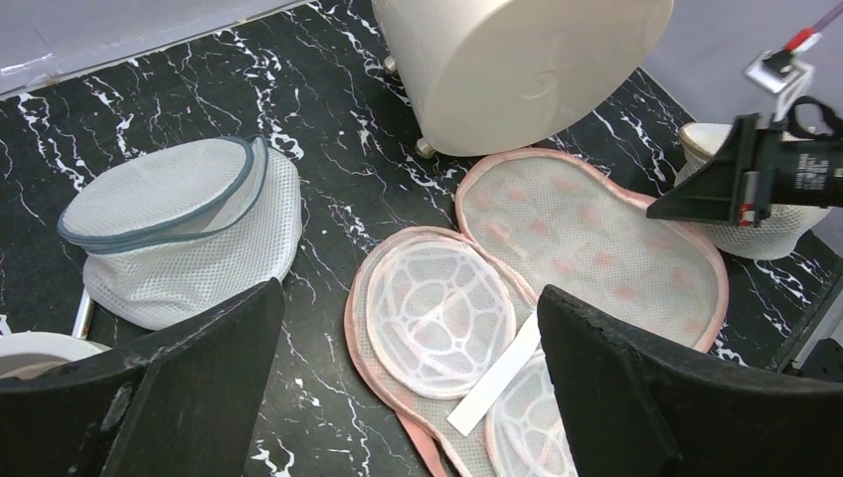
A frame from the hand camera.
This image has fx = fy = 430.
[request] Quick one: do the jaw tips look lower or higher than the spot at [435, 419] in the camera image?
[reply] higher
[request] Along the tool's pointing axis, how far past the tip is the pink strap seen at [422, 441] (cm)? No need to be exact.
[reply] 2 cm
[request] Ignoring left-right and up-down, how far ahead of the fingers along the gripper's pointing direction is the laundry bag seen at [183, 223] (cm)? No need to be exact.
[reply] 13 cm
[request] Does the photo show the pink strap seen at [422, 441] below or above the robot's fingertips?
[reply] below
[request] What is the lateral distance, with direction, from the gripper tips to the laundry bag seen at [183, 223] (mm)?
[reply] 171 mm left
